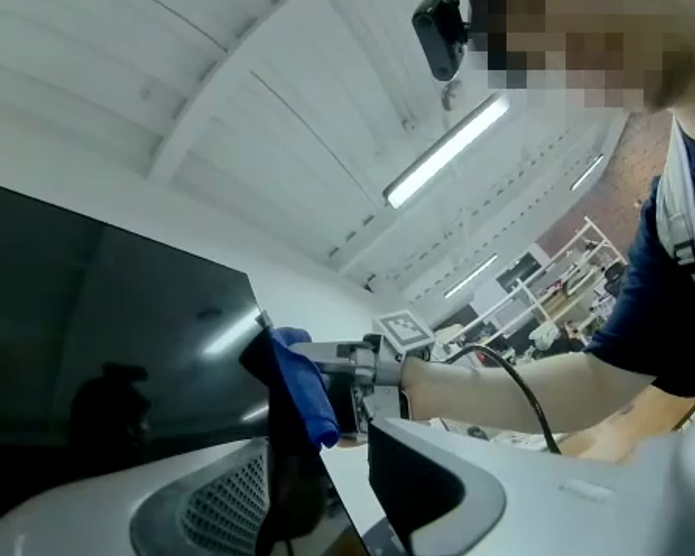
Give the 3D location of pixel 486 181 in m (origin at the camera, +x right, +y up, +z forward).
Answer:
(1.734, 1.225, 2.706)

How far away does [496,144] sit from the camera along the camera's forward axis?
223.0 cm

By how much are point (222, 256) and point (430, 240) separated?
2.783m

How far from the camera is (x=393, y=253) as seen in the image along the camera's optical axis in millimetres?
2945

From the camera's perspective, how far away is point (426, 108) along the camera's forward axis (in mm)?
1575

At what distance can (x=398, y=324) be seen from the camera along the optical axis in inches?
12.07

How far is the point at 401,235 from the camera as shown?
8.902 ft

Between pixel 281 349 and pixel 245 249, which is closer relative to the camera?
pixel 281 349

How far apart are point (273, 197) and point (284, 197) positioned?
82 mm

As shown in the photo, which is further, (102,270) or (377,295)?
(377,295)

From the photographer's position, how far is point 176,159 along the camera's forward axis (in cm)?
89.3

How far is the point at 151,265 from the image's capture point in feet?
0.571

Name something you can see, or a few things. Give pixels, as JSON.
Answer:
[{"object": "cloth", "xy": [306, 388]}]

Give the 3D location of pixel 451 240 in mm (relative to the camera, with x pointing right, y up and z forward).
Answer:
(1522, 568, 3394)

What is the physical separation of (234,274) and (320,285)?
1.451 meters

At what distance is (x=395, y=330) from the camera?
11.60 inches

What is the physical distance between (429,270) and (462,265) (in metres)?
1.586

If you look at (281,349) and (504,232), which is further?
(504,232)
